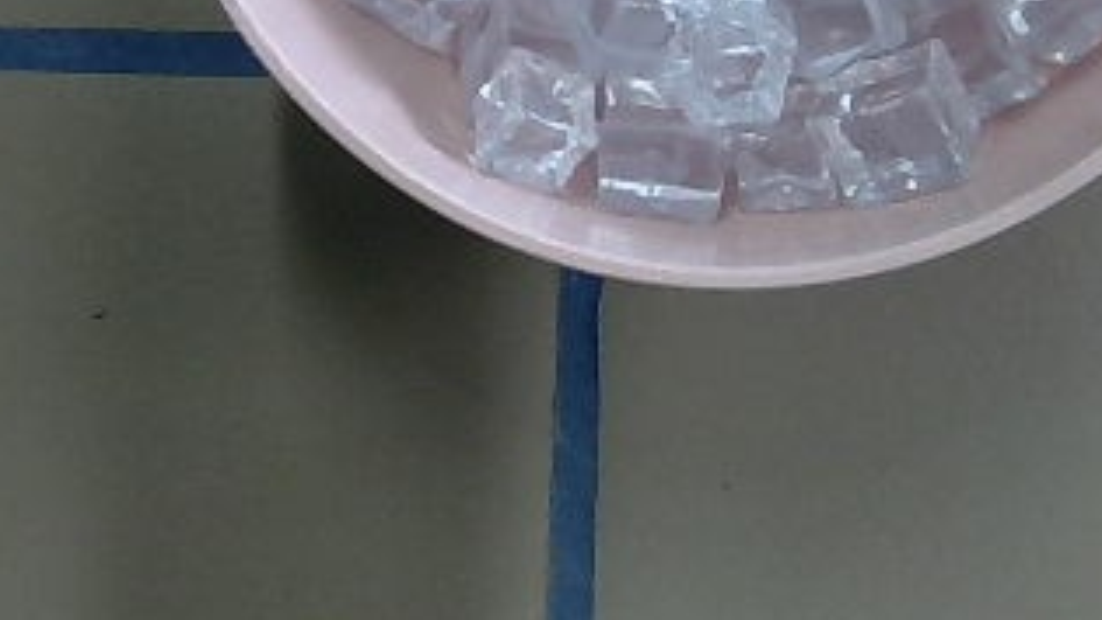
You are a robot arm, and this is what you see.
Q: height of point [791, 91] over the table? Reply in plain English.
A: Its height is 2.3 inches.
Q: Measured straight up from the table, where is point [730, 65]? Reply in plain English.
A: It's 2.4 inches up.
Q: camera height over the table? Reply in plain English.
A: It's 14.4 inches up.
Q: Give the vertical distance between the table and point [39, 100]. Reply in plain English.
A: It's 0.0 inches up.
